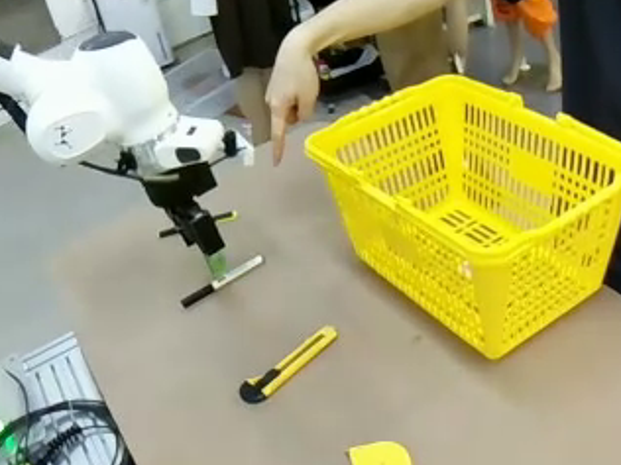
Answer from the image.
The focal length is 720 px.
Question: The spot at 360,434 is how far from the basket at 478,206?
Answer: 0.460 m

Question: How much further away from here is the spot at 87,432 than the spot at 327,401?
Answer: 0.161 m

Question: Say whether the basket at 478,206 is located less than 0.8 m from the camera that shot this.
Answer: No

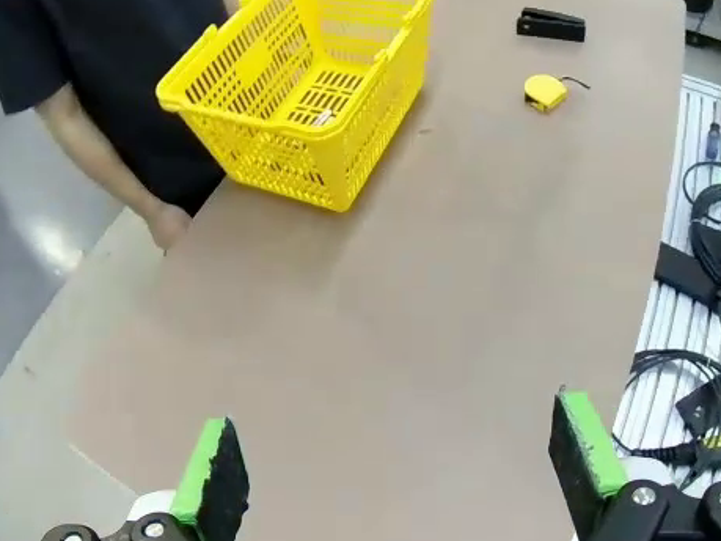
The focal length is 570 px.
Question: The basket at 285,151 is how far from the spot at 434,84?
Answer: 0.341 m

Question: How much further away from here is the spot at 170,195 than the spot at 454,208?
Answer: 0.212 m

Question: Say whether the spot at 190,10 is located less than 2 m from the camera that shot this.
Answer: Yes

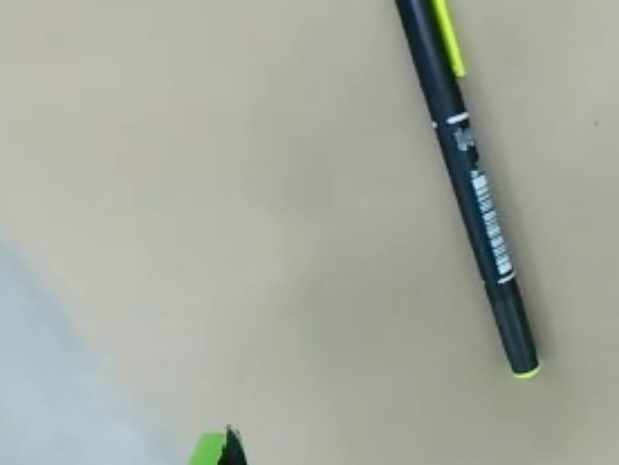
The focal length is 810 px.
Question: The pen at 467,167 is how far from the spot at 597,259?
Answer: 0.052 m

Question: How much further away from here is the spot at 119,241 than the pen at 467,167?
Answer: 0.061 m

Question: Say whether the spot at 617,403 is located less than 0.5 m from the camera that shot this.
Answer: Yes

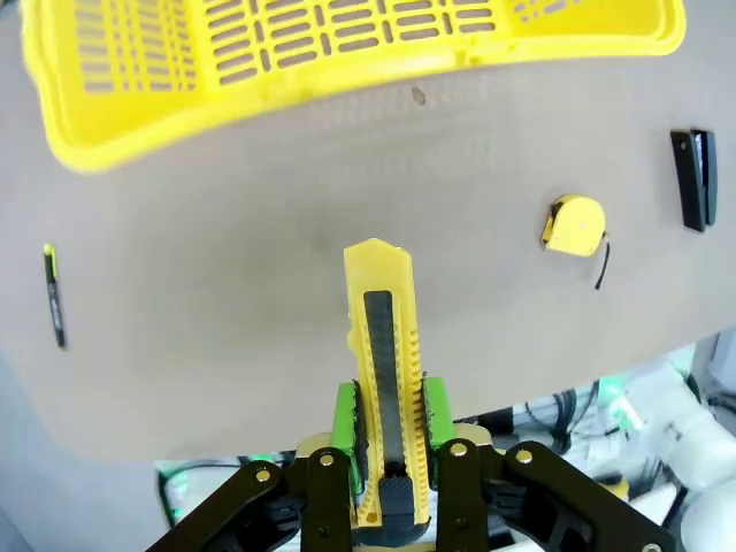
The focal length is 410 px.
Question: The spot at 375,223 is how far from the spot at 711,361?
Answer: 2.287 m

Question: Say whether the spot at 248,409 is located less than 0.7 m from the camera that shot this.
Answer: Yes

